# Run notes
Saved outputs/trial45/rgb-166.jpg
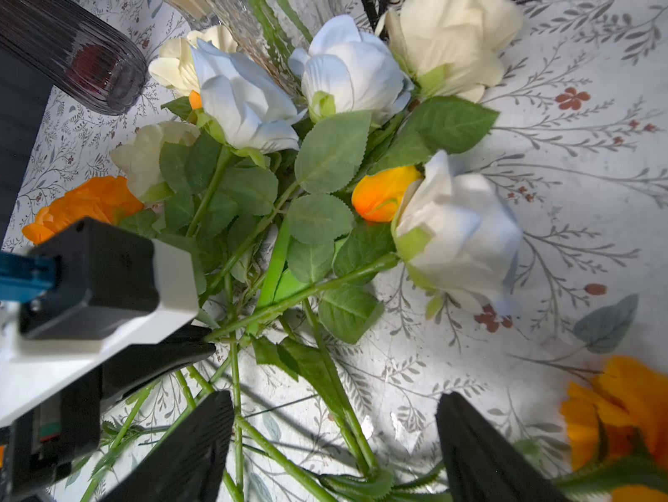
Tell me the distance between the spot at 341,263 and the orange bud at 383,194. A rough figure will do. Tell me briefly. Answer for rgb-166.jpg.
Best guess: 48 mm.
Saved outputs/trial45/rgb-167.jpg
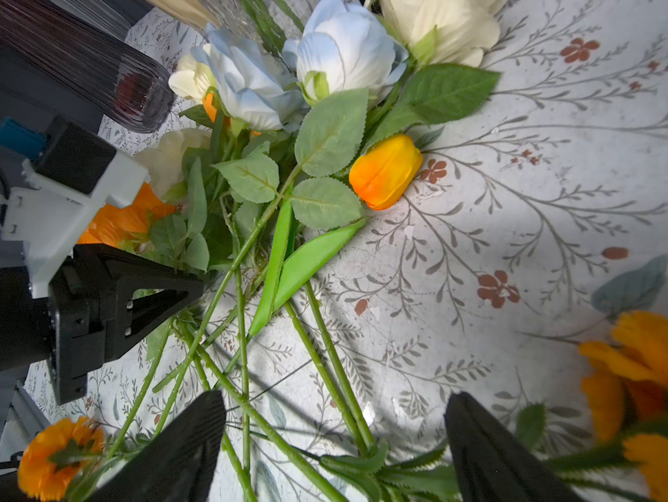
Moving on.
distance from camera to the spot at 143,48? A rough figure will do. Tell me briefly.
538 mm from the camera.
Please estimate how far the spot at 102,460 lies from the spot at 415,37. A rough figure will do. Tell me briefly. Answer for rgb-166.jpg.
It comes to 412 mm.
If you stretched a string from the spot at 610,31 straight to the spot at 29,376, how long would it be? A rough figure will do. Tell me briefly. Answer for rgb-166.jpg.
roughly 321 mm
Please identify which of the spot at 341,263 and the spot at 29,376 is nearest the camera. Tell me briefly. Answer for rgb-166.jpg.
That's the spot at 29,376.
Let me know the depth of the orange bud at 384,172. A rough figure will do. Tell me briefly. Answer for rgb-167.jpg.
165 mm, roughly.
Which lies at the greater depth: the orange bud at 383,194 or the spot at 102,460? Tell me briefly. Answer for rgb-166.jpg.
The more distant is the spot at 102,460.
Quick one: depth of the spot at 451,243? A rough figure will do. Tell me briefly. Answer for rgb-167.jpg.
Its depth is about 165 mm.
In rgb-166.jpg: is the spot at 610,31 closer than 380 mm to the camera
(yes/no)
yes
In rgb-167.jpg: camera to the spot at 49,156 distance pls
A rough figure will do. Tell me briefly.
Somewhere near 143 mm.
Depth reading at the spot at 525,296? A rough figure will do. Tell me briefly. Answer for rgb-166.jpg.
I'd estimate 157 mm.
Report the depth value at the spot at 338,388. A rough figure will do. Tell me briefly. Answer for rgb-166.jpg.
Close to 180 mm.
